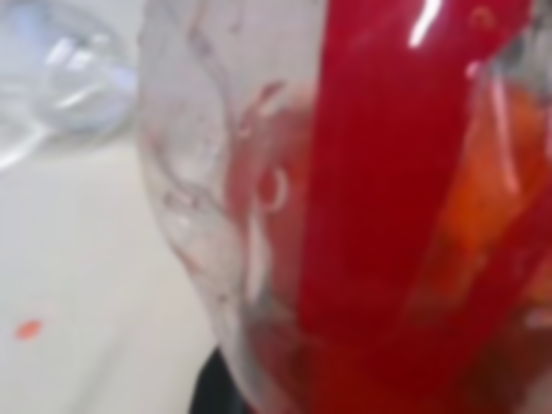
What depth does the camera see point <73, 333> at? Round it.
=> Approx. 18 cm
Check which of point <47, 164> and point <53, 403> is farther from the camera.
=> Point <47, 164>
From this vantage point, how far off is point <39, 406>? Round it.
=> Approx. 16 cm
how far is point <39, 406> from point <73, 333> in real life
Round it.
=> Approx. 3 cm
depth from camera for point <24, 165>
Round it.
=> Approx. 27 cm
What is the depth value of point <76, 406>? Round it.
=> Approx. 16 cm
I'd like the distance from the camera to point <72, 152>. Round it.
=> Approx. 28 cm
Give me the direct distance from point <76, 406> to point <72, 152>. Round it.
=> Approx. 16 cm
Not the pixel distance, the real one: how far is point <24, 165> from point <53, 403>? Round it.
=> Approx. 15 cm
